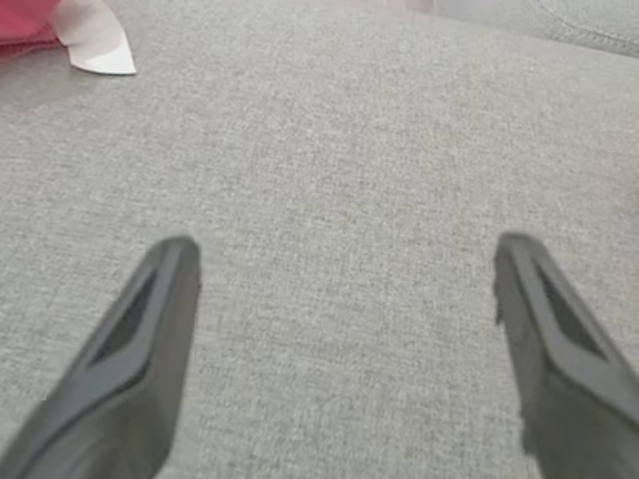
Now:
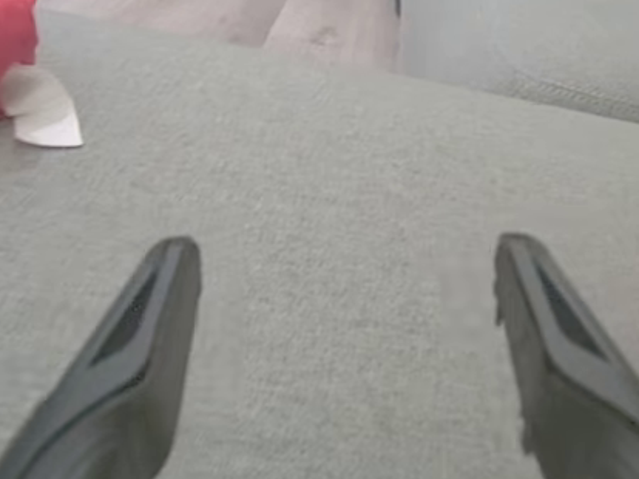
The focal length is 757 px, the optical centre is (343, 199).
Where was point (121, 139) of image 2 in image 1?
[173, 68]
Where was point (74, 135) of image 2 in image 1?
[128, 63]
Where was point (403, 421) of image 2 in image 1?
[459, 331]
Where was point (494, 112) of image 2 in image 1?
[539, 51]
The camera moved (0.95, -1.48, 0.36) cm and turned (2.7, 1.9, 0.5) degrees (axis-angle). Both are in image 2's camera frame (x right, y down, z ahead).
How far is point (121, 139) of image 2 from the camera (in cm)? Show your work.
In image 1: (173, 68)
Lens distortion: small
Corrected for the turn = (173, 68) rotated by (-2.7, -1.9, -0.5) degrees = (147, 105)
Parallax in y = 105 - 139 = -34 px
Pixels from centre = 105 - 199 = -94 px
Depth = (focal length * move down - pixels from centre * move ahead) / parallax = (757 * (-1.48) - (-94) * 0.36) / (-34) = (-1120.36 - (-33.84)) / (-34) = -1086.52 / (-34) = 32.0 cm
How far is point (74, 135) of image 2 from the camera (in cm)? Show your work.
In image 1: (128, 63)
Lens distortion: small
Corrected for the turn = (128, 63) rotated by (-2.7, -1.9, -0.5) degrees = (101, 100)
Parallax in y = 100 - 135 = -35 px
Pixels from centre = 100 - 199 = -99 px
Depth = (focal length * move down - pixels from centre * move ahead) / parallax = (757 * (-1.48) - (-99) * 0.36) / (-35) = (-1120.36 - (-35.64)) / (-35) = -1084.72 / (-35) = 31.0 cm
